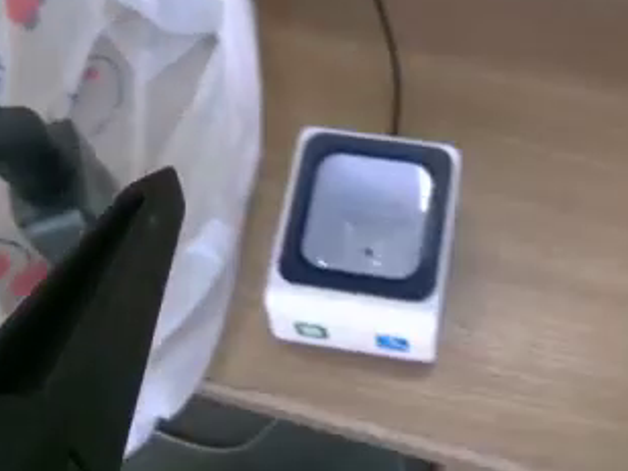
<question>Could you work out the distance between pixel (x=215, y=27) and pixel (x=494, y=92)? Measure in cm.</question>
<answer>roughly 20.0 cm</answer>
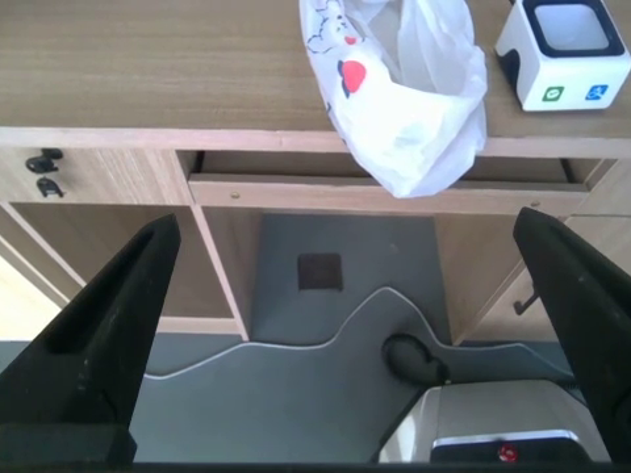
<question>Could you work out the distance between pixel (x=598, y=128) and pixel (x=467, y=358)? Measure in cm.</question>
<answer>roughly 69.0 cm</answer>
